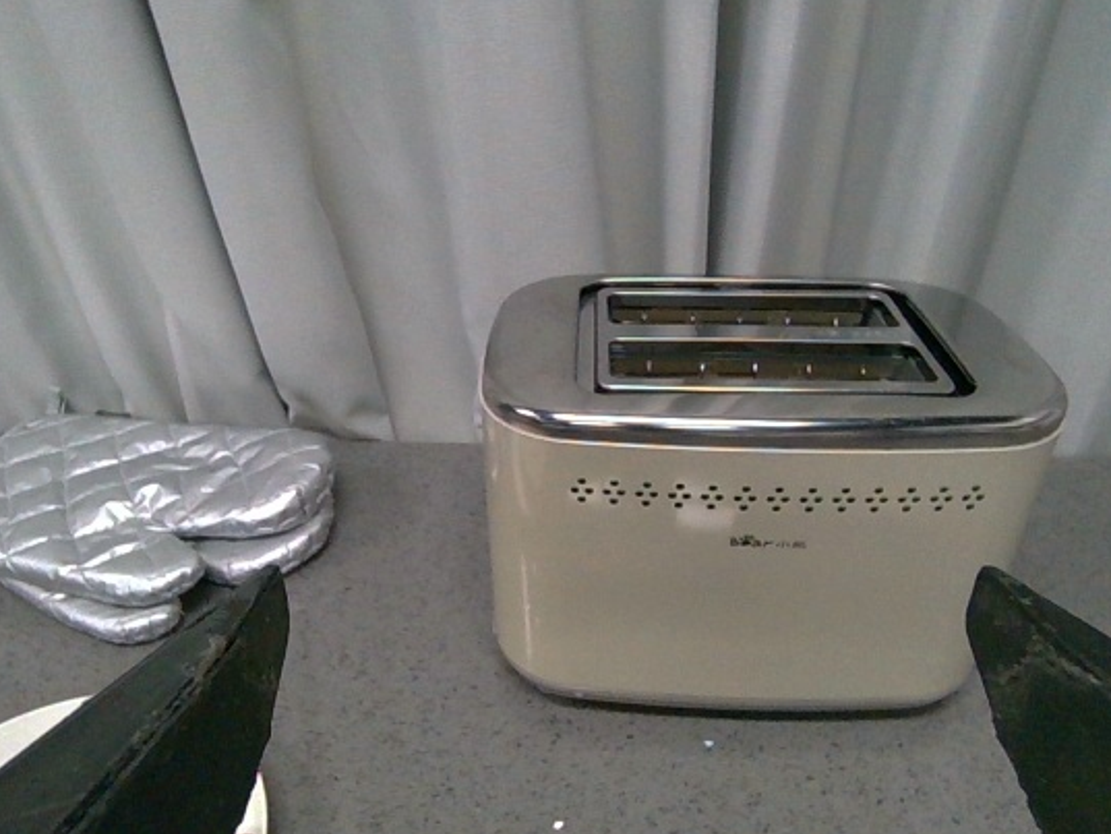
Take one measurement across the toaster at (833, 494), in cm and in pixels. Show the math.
Real span ≈ 22.9 cm
Opposite edges: (487, 489), (1033, 497)
Apparent span = √((1033 − 487)² + (497 − 489)²) = 546 px
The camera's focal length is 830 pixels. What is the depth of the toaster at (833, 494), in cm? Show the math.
Distance from the camera = focal length × real span ÷ apparent span = 830 × 22.9 ÷ 546 = 34.8 cm
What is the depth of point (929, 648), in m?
0.376
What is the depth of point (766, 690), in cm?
39.1
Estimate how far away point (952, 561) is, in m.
0.348
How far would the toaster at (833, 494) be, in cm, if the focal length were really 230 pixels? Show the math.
Distance from the camera = focal length × real span ÷ apparent span = 230 × 22.9 ÷ 546 = 9.6 cm
